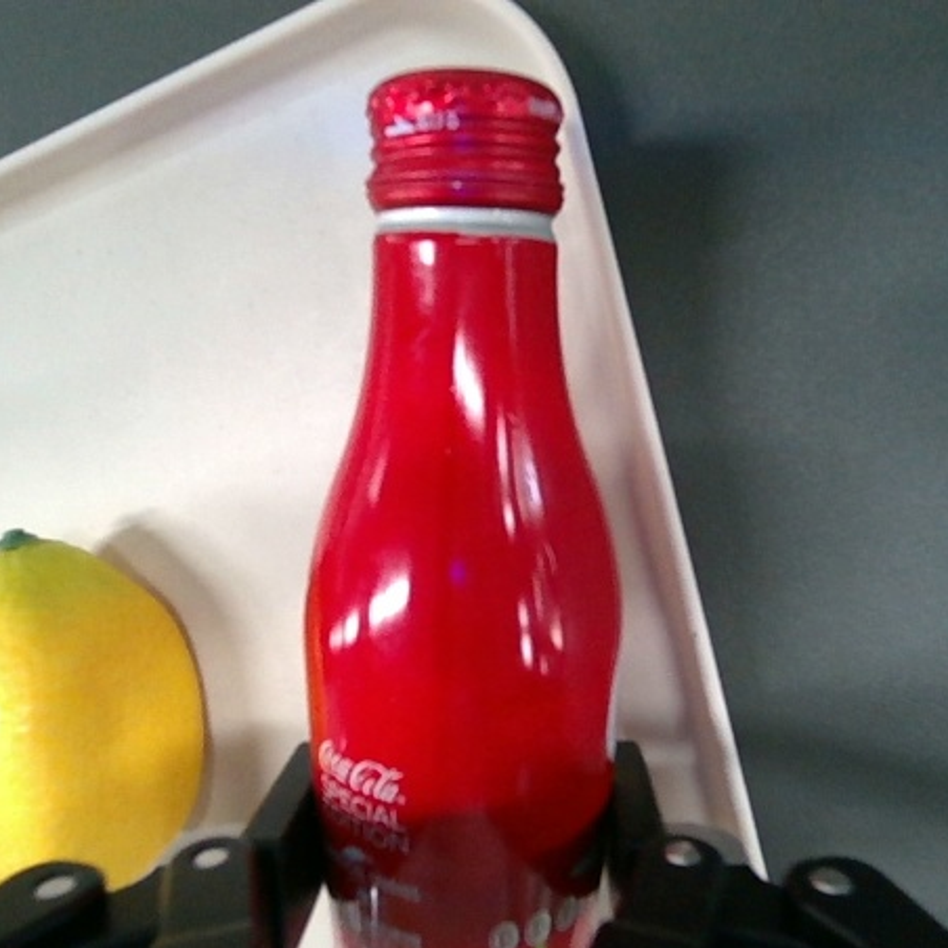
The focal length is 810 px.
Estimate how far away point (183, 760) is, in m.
0.18
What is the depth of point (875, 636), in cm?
16.1
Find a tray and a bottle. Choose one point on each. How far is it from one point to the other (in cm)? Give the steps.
Tray: pixel (95, 347), depth ≈ 19.6 cm
Bottle: pixel (464, 588), depth ≈ 10.6 cm
Offset across the image ≈ 10.7 cm
Depth offset = 19.6 − 10.6 = 9.0 cm
Total distance = √(offset across the image² + depth offset²) = √(10.7² + 9.0²) = 14.0 cm
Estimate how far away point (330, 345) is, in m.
0.18
